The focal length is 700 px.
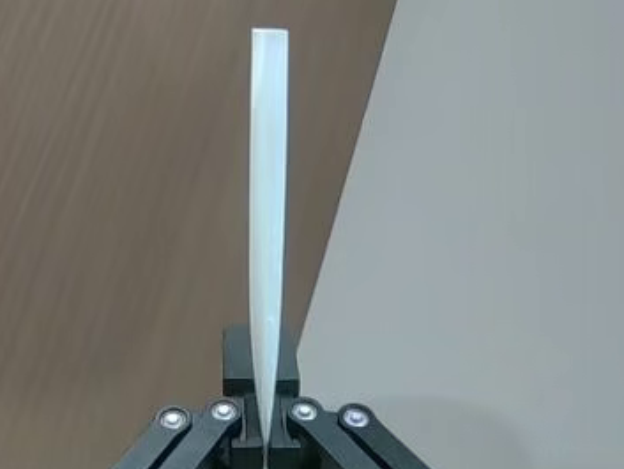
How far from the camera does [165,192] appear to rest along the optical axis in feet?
1.47

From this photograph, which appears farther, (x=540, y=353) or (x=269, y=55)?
(x=540, y=353)

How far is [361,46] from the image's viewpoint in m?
0.68

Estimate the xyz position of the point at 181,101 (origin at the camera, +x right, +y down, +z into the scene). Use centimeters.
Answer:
(-8.4, -8.5, 43.7)

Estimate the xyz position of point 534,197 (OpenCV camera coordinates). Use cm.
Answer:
(17.0, -2.9, 55.6)

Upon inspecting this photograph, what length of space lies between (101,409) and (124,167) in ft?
0.54

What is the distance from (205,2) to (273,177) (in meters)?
0.31

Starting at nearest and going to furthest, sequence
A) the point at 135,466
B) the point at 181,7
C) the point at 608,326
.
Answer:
the point at 135,466 < the point at 181,7 < the point at 608,326

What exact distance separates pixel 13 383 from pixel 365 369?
1.061 feet

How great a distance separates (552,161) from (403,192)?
124 millimetres

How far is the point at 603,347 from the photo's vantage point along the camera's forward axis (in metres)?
0.50

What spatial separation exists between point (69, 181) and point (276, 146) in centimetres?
23.8

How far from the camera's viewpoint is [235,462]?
0.497ft

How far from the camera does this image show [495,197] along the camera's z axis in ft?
1.88

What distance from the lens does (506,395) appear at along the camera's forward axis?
0.54 metres

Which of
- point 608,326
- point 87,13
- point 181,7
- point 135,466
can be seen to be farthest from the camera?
point 608,326

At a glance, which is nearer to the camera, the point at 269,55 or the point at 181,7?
the point at 269,55

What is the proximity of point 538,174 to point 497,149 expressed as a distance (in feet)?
0.13

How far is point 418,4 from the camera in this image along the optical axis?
2.115 feet

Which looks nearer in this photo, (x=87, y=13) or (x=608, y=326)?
(x=87, y=13)

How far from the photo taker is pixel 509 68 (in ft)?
1.92

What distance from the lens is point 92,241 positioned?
394 mm

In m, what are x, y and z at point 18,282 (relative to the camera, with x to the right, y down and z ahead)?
(-0.151, 0.025, 0.346)
